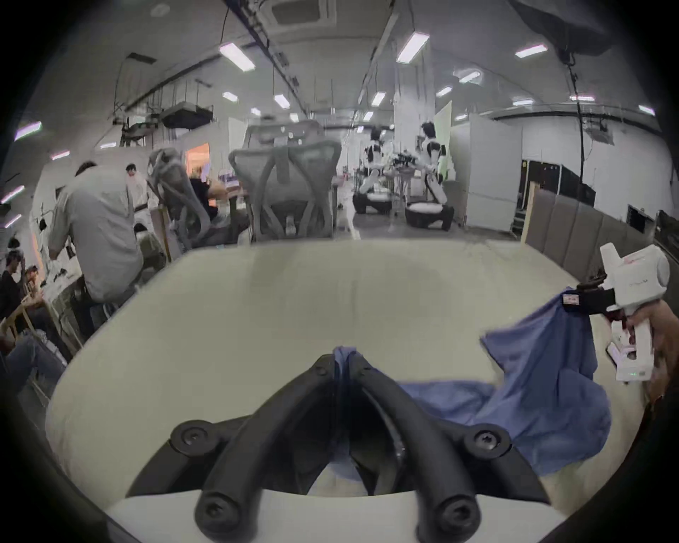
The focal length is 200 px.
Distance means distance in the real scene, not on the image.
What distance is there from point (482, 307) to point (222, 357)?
2.089 ft

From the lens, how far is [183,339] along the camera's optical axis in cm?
37.2

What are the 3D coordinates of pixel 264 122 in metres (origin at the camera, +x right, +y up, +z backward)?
(-0.308, 0.609, -0.636)

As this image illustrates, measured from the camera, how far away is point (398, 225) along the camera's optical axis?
2.874m

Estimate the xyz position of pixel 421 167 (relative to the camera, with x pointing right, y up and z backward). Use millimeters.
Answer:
(1086, 1404, -2315)

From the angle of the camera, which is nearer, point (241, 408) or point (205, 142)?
point (241, 408)

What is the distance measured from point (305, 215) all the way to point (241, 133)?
6.981 metres

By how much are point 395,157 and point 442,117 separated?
1.427 meters

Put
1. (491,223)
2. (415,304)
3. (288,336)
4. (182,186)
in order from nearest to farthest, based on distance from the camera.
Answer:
(288,336) < (415,304) < (182,186) < (491,223)

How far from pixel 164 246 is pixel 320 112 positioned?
715.2 centimetres

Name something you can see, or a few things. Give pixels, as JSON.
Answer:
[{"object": "shirt", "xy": [532, 396]}]

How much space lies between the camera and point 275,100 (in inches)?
202.73

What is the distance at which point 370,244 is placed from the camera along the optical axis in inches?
33.52

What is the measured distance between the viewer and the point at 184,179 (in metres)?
0.912

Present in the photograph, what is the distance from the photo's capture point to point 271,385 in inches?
11.74

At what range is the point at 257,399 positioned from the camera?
271 millimetres

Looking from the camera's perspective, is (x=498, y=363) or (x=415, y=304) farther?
(x=415, y=304)

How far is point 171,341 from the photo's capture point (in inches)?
14.16
